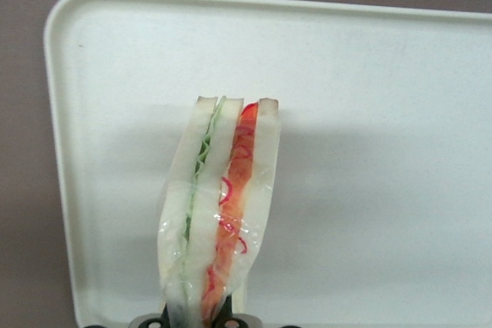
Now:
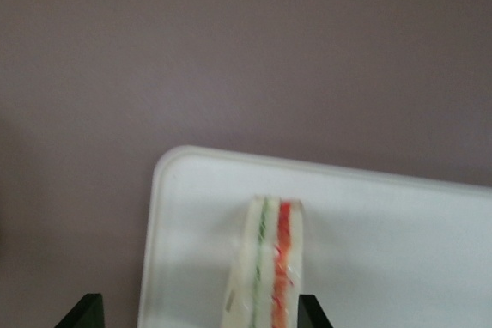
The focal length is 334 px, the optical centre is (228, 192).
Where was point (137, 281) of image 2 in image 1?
[61, 208]
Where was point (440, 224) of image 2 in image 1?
[466, 85]
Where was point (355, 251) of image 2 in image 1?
[351, 134]
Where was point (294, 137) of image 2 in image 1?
out of view
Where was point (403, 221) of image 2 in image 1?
[416, 86]
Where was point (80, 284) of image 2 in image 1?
out of view
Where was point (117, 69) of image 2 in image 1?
out of view
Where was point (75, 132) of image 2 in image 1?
out of view
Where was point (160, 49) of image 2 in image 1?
out of view
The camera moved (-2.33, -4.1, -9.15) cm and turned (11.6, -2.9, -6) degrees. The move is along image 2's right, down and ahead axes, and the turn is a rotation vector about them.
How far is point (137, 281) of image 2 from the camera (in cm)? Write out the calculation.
In image 1: (61, 208)
Lens distortion: small
Without the rotation = (61, 208) rotated by (-11.6, 2.9, 6) degrees = (73, 259)
Parallax in x = 73 - 137 = -64 px
Pixels from centre = 73 - 228 = -155 px
Depth = (focal length · move right - pixels from centre · move ahead) / parallax = (334 · (-2.33) - (-155) · (-9.15)) / (-64) = (-778.22 - 1418.25) / (-64) = -2196.47 / (-64) = 34.3 cm
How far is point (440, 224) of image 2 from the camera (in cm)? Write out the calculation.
In image 1: (466, 85)
Lens distortion: small
Without the rotation = (466, 85) rotated by (-11.6, 2.9, 6) degrees = (490, 179)
Parallax in x = 490 - 440 = 50 px
Pixels from centre = 490 - 228 = 262 px
Depth = (focal length · move right - pixels from centre · move ahead) / parallax = (334 · (-2.33) - 262 · (-9.15)) / 50 = (-778.22 - (-2397.3)) / 50 = 1619.08 / 50 = 32.4 cm
